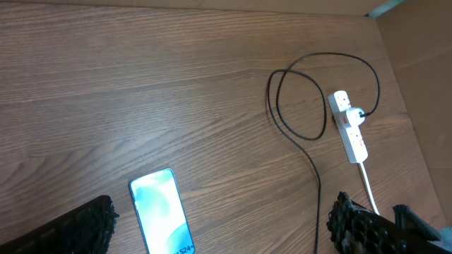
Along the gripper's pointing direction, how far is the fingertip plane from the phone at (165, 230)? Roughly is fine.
roughly 20 cm
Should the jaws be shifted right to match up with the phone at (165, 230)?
no
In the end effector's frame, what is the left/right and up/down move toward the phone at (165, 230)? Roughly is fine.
left 10 cm, down 26 cm
